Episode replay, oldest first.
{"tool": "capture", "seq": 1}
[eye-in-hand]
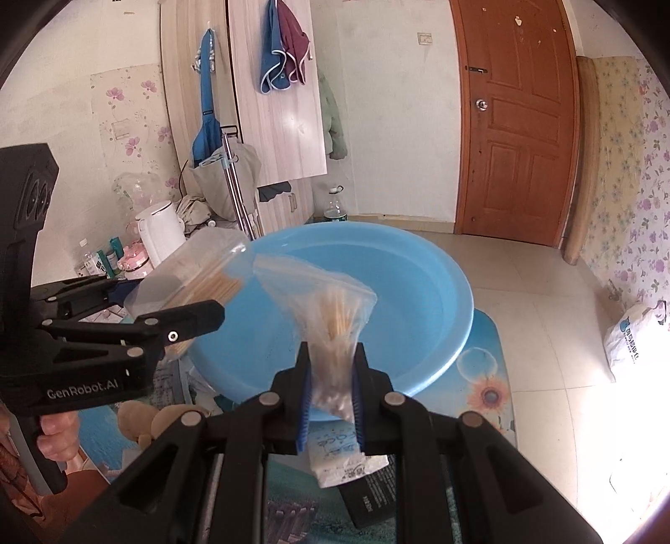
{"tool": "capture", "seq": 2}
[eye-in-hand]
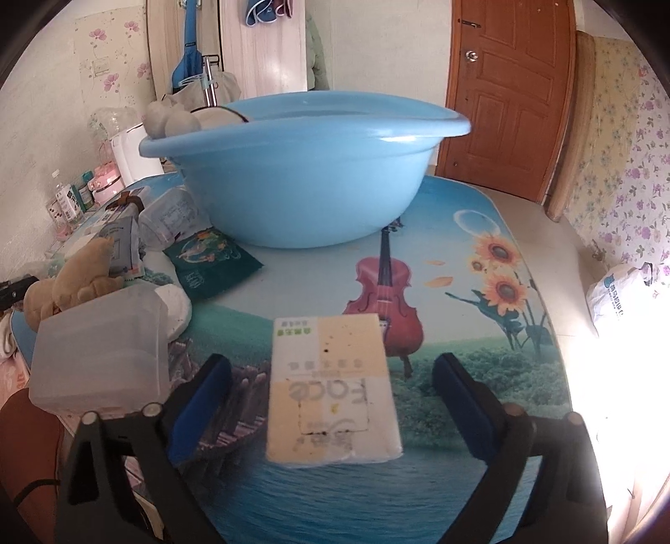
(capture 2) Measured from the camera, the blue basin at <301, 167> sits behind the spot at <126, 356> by 3.1 cm.
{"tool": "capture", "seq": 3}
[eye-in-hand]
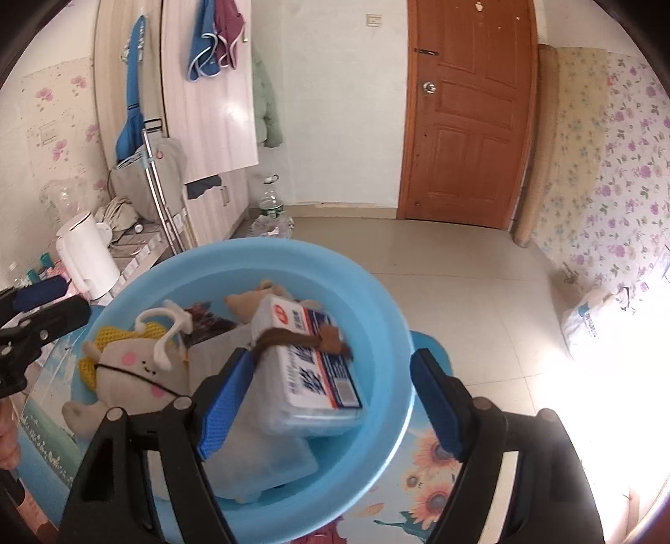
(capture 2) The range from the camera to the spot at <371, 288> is 15.4 cm.
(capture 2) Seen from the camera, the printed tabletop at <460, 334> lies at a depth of 12.9 cm.
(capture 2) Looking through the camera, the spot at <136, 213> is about 21.1 cm away.
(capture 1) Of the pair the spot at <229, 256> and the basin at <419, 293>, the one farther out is the basin at <419, 293>.
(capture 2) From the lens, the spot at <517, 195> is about 141.7 cm away.
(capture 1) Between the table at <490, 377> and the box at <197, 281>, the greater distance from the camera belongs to the table.
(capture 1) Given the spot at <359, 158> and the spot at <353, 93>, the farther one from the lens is the spot at <359, 158>.
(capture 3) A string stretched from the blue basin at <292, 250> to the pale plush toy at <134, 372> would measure 17.0 cm.
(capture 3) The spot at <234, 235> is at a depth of 147.7 cm.
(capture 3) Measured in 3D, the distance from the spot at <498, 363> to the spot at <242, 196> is 161.6 cm.
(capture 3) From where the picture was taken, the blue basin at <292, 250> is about 23.6 cm away.
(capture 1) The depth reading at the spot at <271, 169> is 100.4 cm.
